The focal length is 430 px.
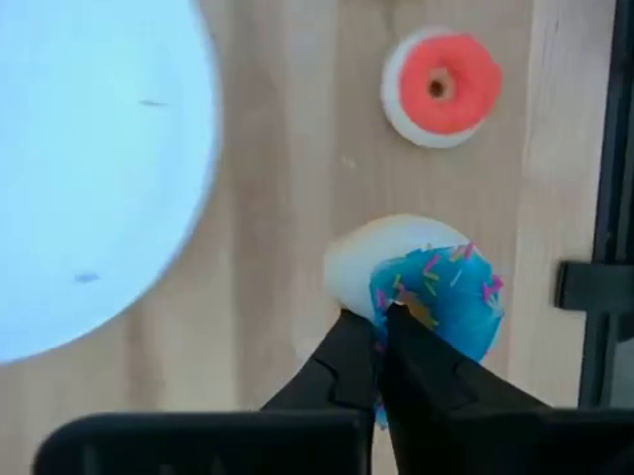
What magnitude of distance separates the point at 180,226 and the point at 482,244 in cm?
16.2

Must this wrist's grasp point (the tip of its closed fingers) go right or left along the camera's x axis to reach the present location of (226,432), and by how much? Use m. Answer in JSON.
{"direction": "left", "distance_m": 0.020}

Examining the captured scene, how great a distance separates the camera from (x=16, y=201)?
0.192 metres

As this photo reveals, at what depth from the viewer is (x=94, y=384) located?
220 millimetres

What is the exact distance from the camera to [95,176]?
7.66 inches

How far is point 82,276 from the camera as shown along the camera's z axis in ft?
0.651

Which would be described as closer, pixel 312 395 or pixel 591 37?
pixel 312 395

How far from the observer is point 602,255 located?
25.0cm

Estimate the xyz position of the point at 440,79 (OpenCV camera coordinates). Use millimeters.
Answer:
(63, -80, 215)

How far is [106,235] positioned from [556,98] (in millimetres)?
246

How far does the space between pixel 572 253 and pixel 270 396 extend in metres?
0.192

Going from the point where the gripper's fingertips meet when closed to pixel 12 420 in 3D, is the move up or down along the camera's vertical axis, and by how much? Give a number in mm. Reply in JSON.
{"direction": "down", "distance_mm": 72}

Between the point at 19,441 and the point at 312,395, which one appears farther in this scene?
the point at 19,441

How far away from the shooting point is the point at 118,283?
20.0 cm

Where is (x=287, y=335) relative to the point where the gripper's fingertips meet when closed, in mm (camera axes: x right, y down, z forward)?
(-29, 33, 122)

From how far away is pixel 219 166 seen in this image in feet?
0.701

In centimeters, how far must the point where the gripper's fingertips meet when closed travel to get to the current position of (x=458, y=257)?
2.9

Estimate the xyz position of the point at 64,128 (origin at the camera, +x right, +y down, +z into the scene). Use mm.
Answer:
(-111, -48, 190)

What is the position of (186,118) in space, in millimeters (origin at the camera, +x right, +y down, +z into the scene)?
(-59, -54, 197)

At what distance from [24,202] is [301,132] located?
0.132 meters

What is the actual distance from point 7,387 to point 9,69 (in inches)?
6.00

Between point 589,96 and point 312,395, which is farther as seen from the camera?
point 589,96

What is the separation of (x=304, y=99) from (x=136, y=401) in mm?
179

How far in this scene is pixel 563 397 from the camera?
0.853ft

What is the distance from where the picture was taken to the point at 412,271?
113 millimetres
